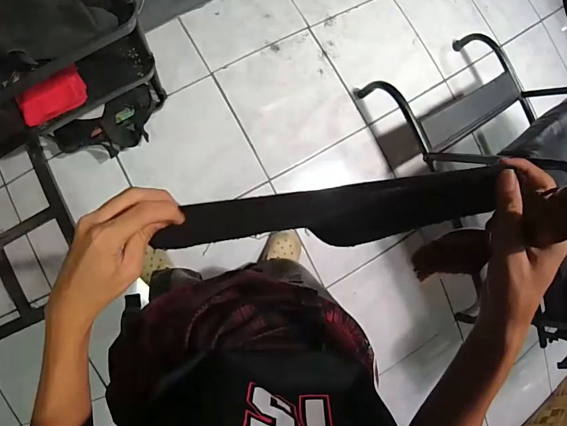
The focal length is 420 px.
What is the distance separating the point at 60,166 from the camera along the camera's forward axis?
45.96 inches

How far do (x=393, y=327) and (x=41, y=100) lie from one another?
129.4cm

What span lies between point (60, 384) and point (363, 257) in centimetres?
115.4

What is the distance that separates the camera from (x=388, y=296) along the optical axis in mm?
1394

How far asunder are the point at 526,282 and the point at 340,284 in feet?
3.70

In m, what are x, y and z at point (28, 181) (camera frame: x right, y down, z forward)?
(-0.825, -0.089, 1.165)

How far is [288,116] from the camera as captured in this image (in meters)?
1.31

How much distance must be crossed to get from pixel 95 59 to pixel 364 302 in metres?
1.15

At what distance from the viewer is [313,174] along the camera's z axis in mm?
1293

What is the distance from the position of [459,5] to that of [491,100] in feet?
1.65

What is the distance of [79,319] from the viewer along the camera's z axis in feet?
1.00

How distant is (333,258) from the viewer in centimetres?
134.7

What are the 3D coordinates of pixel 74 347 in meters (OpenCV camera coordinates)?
(-0.171, 0.120, 0.309)

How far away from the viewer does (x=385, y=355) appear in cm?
137.3

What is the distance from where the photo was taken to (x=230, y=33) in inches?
50.75

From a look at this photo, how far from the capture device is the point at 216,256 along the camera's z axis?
1.28 metres

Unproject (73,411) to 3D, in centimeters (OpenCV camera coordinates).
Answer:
(-17.8, 18.7, 31.0)
